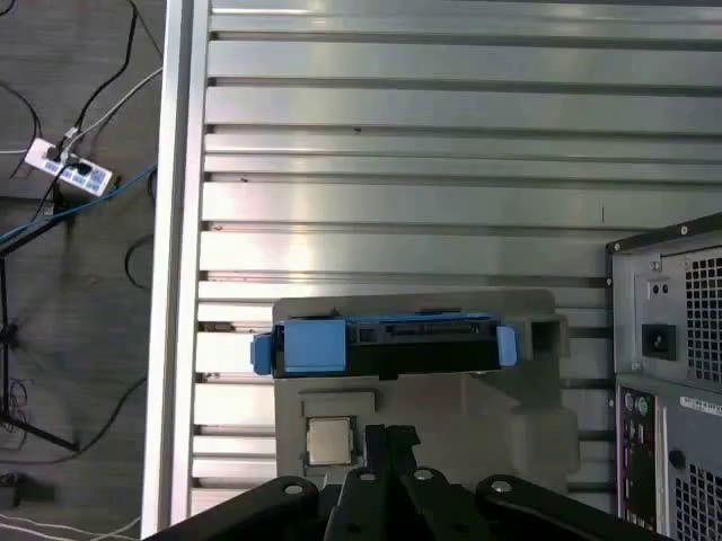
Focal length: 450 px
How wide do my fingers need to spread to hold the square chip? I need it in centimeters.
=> 3.3 cm
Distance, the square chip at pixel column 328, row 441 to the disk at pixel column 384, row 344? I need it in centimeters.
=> 16.4 cm
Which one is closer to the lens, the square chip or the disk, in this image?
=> The disk
